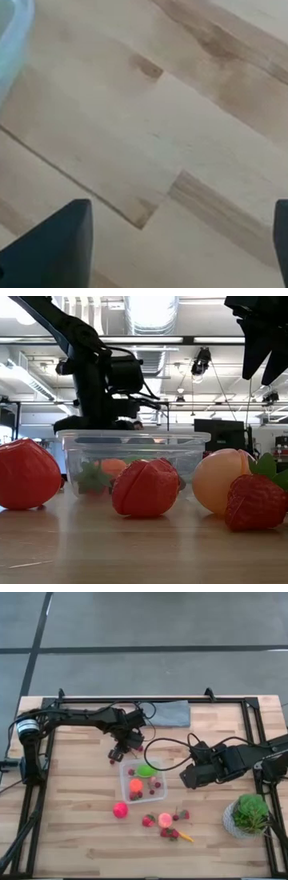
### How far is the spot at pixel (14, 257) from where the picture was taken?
approx. 74 millimetres

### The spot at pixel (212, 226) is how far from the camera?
approx. 268 millimetres

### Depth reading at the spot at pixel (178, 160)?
approx. 275 millimetres

